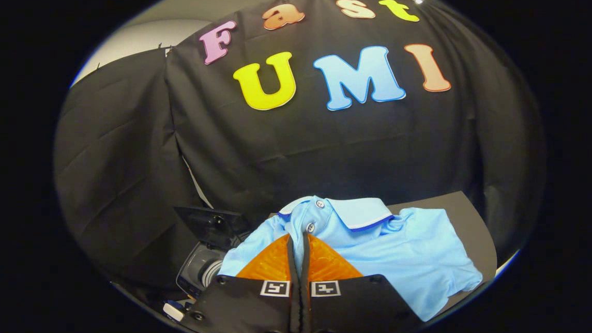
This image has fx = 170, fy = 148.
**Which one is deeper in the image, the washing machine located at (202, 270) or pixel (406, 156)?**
pixel (406, 156)

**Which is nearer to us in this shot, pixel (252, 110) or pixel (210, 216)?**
pixel (210, 216)

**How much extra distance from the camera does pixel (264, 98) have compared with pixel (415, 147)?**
approx. 13.5cm

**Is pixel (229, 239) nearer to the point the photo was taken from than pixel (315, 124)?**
yes

